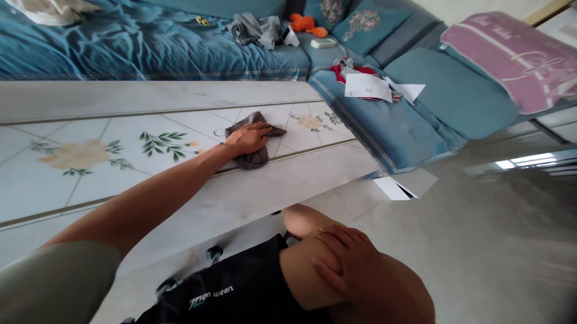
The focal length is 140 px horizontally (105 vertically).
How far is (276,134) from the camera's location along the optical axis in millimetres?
430

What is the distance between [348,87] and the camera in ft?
2.672

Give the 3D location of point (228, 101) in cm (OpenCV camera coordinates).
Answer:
(-17.8, -26.5, 46.8)

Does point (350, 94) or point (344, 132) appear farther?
point (350, 94)

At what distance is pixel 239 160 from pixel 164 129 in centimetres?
22.7

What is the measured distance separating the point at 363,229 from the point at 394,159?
1.888 feet

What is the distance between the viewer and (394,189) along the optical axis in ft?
4.031

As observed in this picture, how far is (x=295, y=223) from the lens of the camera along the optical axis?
404mm

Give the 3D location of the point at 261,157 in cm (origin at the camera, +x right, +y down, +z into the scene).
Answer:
(-5.6, -1.3, 38.2)

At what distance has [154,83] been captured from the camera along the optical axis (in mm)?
427

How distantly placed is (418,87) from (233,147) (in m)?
1.251

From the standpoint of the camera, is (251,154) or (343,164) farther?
(343,164)

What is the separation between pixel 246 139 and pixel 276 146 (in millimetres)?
108

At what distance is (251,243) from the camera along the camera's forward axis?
24.36 inches

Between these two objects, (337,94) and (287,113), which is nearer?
(287,113)

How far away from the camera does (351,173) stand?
0.461 m

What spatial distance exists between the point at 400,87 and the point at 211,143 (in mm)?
1164

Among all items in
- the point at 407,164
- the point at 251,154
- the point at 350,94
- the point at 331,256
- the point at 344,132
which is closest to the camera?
the point at 331,256

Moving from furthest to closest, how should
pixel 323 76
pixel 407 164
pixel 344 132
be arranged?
1. pixel 323 76
2. pixel 407 164
3. pixel 344 132

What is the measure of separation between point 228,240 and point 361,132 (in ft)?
3.257

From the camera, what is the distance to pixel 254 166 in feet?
1.163

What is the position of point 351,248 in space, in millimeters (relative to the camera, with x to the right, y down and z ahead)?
(125, 209, 252)

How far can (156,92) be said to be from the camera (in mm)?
413
